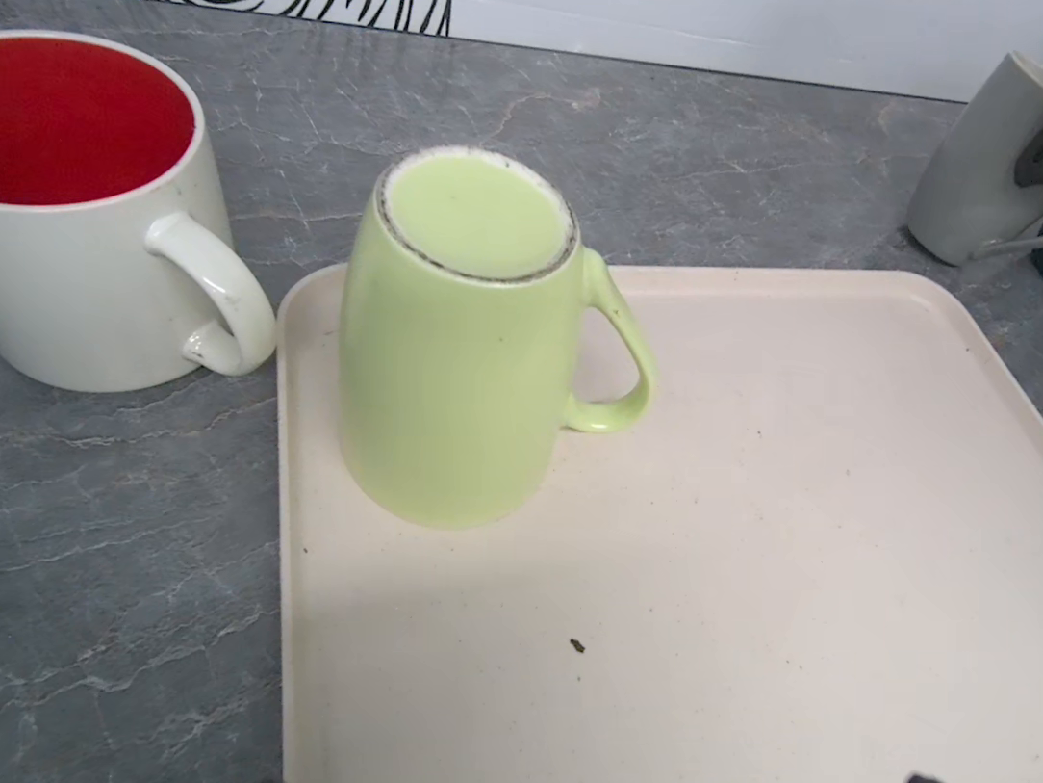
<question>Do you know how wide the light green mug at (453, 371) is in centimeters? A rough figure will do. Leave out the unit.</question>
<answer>10</answer>
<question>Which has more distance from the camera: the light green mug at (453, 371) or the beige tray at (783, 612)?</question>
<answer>beige tray</answer>
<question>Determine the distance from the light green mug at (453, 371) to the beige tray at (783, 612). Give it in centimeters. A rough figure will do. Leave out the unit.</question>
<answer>16</answer>
